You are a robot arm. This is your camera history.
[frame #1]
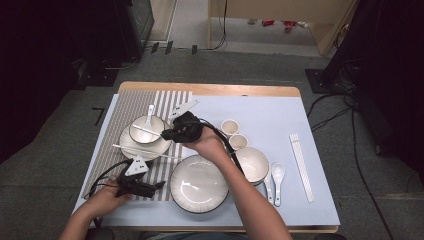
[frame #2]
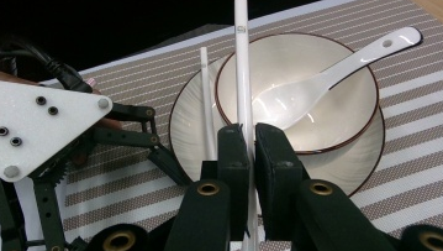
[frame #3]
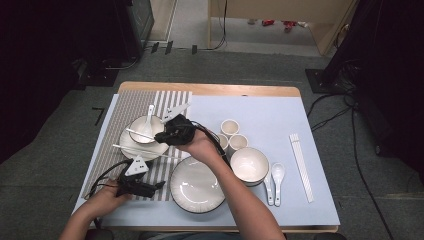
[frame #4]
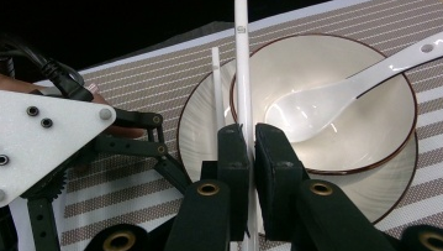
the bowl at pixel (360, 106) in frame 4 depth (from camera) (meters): 0.20
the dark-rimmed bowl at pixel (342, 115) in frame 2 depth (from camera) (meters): 0.21
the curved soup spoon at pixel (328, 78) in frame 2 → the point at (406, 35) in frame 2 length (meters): 0.06
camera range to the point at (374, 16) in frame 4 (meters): 0.32
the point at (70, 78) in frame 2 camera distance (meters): 0.16
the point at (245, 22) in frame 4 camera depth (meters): 0.14
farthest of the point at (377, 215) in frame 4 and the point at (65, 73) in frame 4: point at (377, 215) in frame 4
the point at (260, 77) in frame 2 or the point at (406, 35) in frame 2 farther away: point at (260, 77) in frame 2
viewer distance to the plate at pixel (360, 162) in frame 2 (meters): 0.20
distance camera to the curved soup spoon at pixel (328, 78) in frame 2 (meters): 0.20
